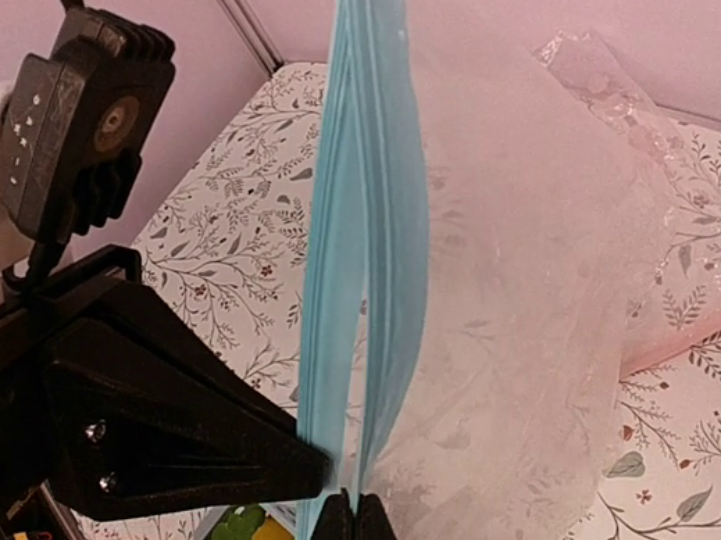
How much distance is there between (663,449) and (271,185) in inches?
19.79

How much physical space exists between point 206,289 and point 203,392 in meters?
0.433

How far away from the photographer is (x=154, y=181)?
0.692 metres

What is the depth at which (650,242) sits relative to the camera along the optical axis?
355 mm

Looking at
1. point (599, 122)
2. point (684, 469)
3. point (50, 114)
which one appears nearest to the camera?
point (50, 114)

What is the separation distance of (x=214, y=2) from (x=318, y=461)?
0.768m

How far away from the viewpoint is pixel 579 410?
12.44 inches

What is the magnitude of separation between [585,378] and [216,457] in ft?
0.968

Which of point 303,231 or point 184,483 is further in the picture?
point 303,231

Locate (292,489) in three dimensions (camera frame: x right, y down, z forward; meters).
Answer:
(-0.018, 0.059, 0.117)

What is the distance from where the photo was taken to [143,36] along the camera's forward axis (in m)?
0.088

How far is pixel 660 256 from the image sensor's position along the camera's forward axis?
0.346 m

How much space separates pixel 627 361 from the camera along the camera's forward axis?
0.318 metres

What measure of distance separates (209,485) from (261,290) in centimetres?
38.1

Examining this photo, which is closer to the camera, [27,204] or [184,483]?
[27,204]

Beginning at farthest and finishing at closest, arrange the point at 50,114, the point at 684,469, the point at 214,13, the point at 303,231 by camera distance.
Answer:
the point at 214,13 → the point at 303,231 → the point at 684,469 → the point at 50,114

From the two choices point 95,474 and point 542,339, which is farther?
point 542,339

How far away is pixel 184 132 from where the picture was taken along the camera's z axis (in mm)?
706

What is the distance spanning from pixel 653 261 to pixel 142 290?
0.378m

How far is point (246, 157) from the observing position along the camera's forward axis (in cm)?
63.2

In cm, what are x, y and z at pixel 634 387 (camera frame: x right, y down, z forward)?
(20.4, 8.7, 30.5)

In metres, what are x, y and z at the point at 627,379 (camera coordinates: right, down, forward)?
(0.201, 0.082, 0.311)

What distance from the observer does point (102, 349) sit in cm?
10.7
